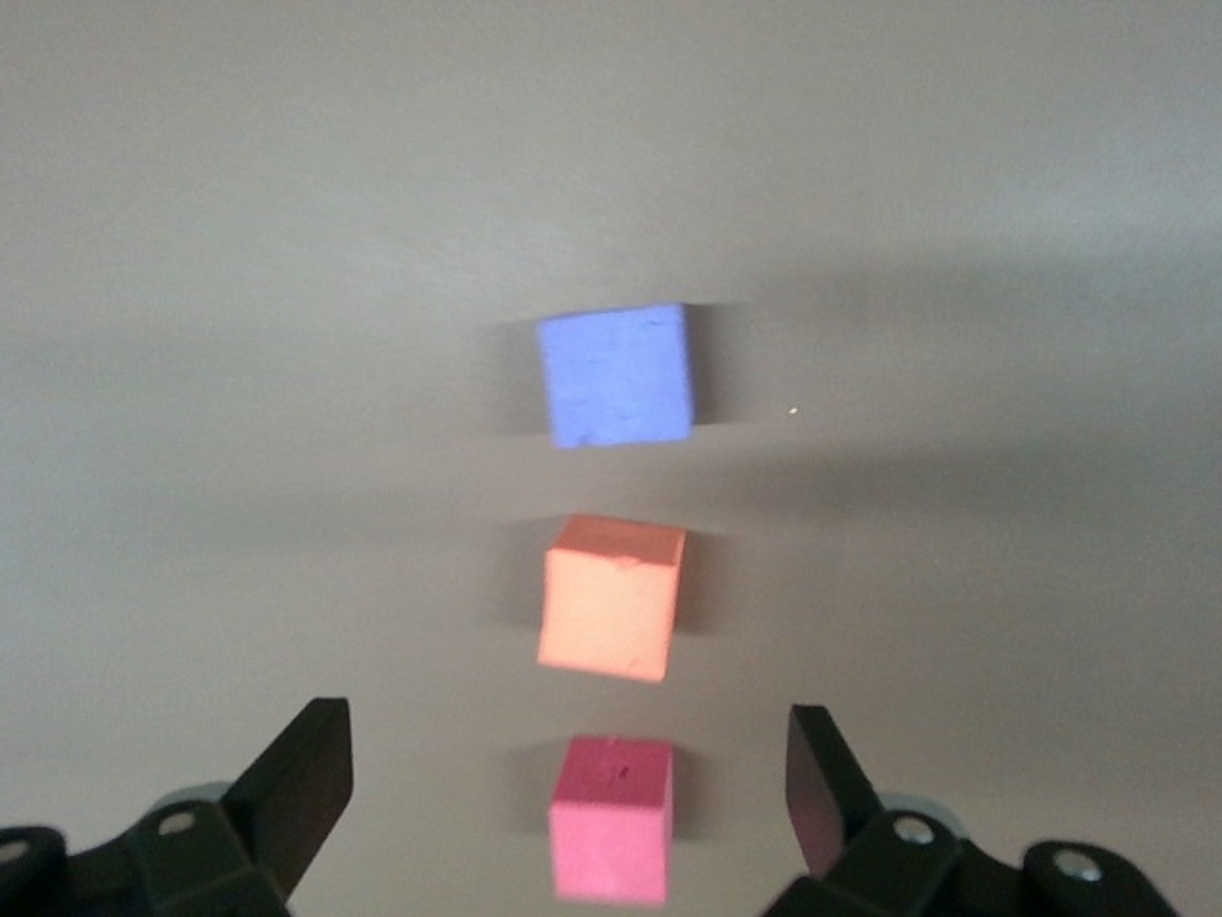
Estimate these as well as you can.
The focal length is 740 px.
Can you estimate how wide the tape @ (x=791, y=823) actually is? Answer in a sentence. Write 'n/a' for anything that's not in the picture. n/a
Find the distance between the orange block @ (x=611, y=598) and the camera. Answer in a sentence. Write 'n/a' for anything that's not in the picture. The distance between the camera and the orange block @ (x=611, y=598) comes out to 354 mm.
Find a purple-blue cube. Give the pixel, then the depth in mm. Write 'n/a' for anything that's not in the picture. (x=615, y=375), 324 mm
Where in the image do you see a red-pink cube, and how far from the camera (in mm)? Write 'n/a' for anything that's not in the picture. (x=611, y=820), 383 mm
